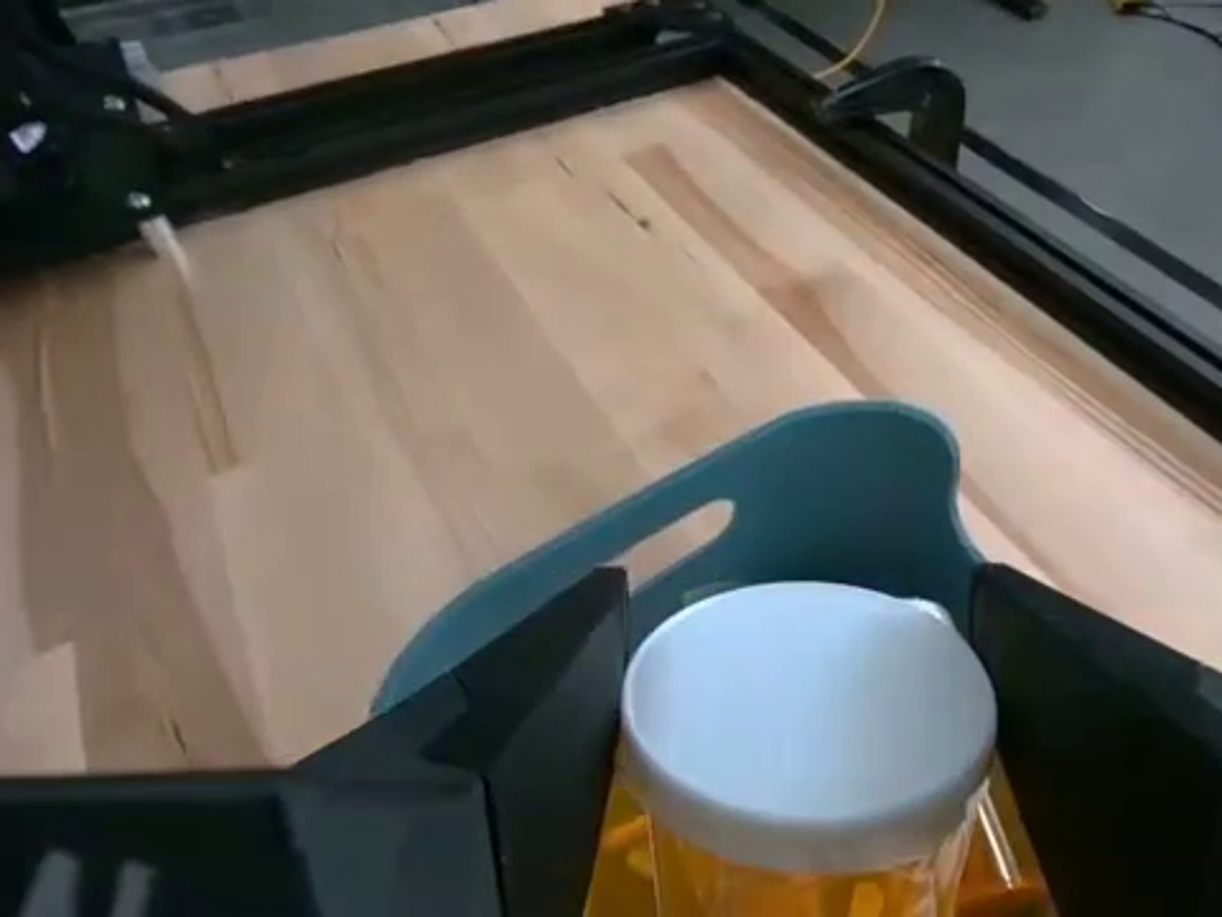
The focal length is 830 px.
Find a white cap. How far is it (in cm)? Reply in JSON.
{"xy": [808, 689], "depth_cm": 9.0}
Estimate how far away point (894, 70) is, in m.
0.421
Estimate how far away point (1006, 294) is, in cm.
35.9
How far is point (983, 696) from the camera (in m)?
0.089
